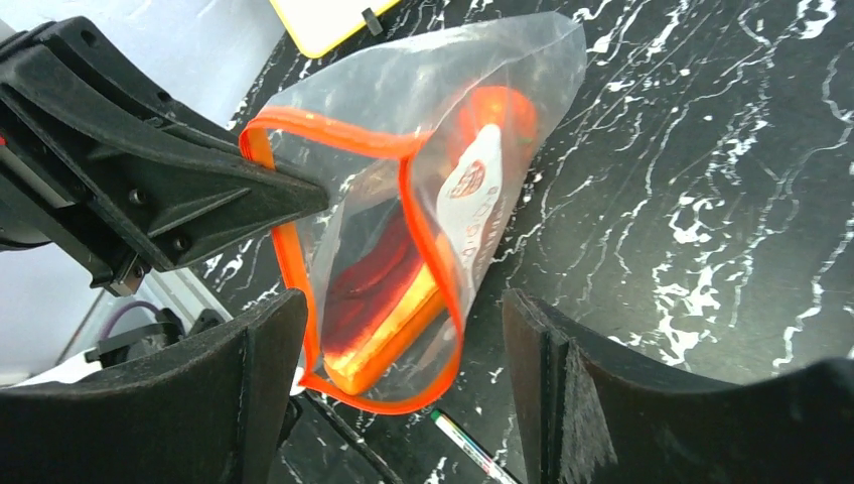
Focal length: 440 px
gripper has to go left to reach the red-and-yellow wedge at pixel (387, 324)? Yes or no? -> yes
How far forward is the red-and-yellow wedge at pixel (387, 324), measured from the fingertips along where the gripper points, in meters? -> Roughly 0.046 m ahead of the tips.
